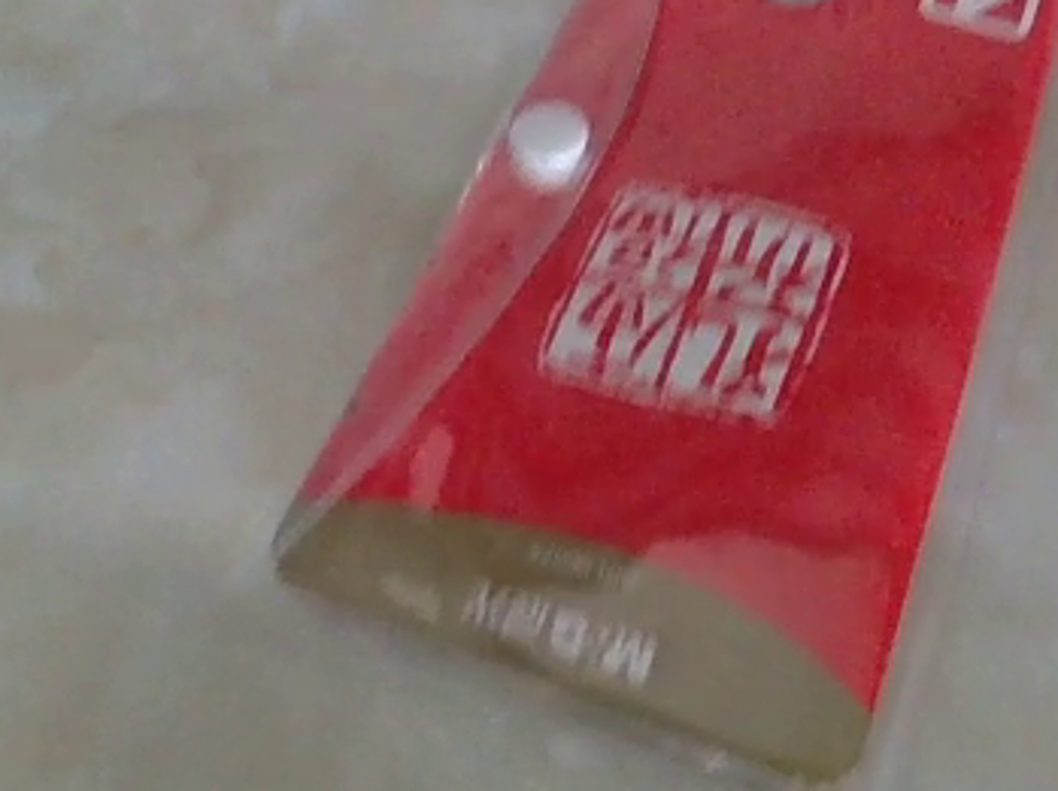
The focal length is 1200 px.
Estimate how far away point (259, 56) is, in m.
0.22
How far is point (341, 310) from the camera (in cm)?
18.7
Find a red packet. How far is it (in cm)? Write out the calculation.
Location: (726, 331)
Endpoints: (482, 165), (972, 361)
Size in pixels = √((972 − 482)² + (361 − 165)²) = 528 px
Actual size ≈ 7.8 cm
Distance from the camera = focal length × actual size ÷ size in pixels = 1200 × 7.8 ÷ 528 = 17.7 cm
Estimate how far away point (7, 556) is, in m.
0.17
